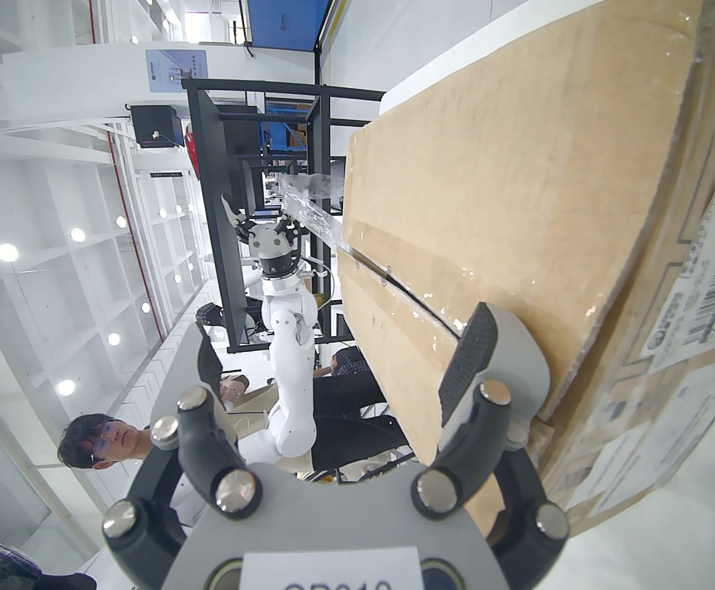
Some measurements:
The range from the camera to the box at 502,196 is 10 cm.
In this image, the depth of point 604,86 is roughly 6 cm.
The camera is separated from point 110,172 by 406 cm.
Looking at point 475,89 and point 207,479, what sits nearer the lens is point 207,479.
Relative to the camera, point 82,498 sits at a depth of 274 cm.
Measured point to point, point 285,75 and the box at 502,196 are 397 cm apart.
